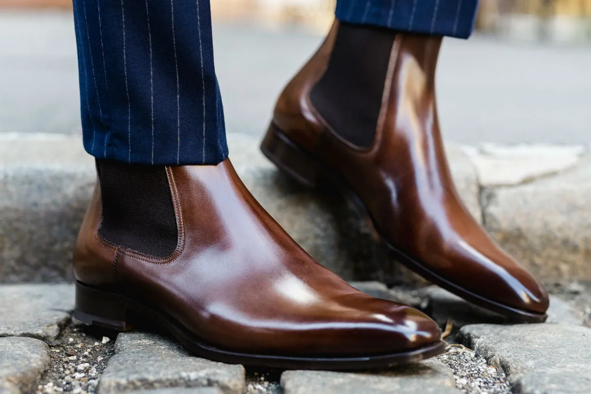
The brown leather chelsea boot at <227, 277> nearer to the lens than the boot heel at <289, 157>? Yes.
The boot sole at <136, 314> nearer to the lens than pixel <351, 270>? Yes.
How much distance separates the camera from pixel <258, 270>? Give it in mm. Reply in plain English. Pixel <258, 270> sits 719 mm from the camera.
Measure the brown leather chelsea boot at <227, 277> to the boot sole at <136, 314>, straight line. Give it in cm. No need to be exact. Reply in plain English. Measured point to point, the brown leather chelsea boot at <227, 277> and the boot sole at <136, 314> are 9 cm apart.
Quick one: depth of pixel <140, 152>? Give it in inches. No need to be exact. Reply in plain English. From the lens, pixel <140, 152> is about 29 in away.
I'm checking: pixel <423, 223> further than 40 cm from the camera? Yes.
